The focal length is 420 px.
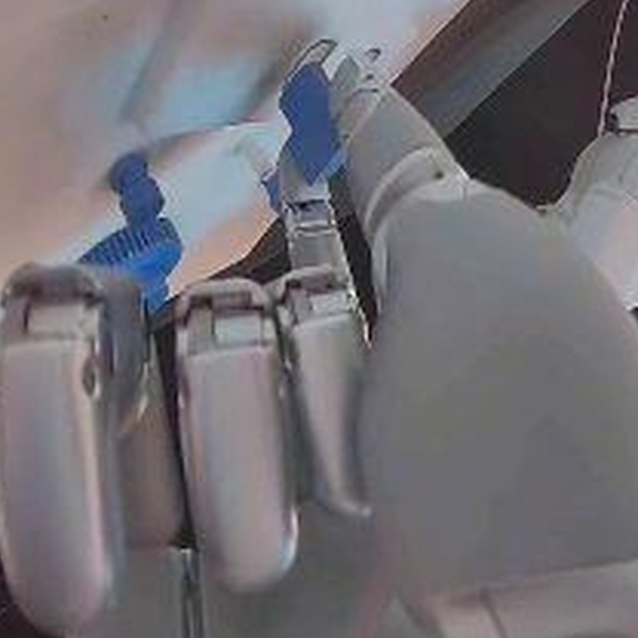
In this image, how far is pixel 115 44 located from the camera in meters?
0.08

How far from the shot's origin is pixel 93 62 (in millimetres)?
83

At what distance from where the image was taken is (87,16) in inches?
2.78

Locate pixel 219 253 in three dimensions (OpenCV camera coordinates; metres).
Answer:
(-0.074, -0.037, 0.304)

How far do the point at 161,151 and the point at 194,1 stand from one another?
2.32 inches

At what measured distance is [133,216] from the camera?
0.13 metres

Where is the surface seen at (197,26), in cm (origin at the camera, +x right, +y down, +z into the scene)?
(-3.2, -5.5, 9.0)

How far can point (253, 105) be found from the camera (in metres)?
0.14

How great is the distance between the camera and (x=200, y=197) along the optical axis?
196 mm

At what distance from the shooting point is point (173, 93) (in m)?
0.11

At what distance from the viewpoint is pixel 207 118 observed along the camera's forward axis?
127 mm

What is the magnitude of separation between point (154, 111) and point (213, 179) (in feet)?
0.26

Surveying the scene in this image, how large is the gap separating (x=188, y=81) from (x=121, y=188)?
0.135 ft

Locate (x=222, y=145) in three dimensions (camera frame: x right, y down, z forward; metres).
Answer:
(-0.041, -0.056, 0.165)

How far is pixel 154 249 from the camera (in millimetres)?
166

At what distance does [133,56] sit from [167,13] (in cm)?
1.2
